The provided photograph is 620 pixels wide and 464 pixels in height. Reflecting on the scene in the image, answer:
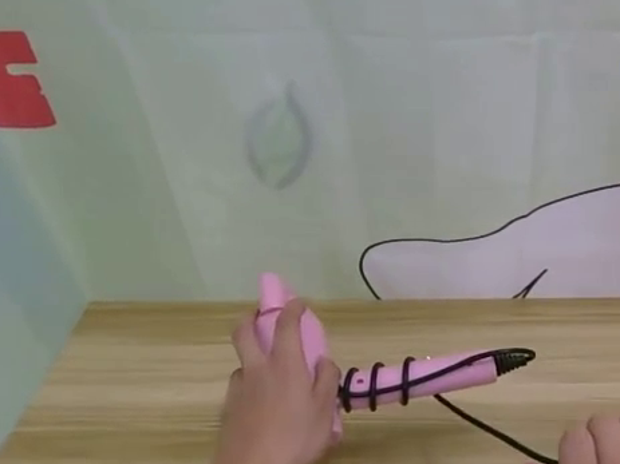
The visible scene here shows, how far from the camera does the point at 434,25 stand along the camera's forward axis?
0.532m

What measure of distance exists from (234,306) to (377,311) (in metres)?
0.170

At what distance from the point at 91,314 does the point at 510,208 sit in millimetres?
479

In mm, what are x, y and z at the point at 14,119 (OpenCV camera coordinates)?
(-262, -112, 629)

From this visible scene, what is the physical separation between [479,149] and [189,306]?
391 millimetres

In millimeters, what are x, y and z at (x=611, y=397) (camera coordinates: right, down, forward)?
(290, 178, 597)

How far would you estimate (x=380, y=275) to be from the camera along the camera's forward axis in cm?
72.3

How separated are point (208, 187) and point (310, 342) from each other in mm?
223

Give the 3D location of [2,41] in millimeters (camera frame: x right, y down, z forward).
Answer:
(-257, -178, 596)

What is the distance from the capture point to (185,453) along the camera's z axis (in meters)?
0.599

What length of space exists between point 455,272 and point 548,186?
0.153 metres

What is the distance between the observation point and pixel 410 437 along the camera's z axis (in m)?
0.600

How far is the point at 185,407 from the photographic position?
0.655m

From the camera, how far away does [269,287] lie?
0.568 metres

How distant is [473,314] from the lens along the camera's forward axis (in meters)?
0.718

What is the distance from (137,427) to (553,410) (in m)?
0.392

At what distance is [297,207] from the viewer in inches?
26.37

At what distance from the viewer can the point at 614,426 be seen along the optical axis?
1.255 feet
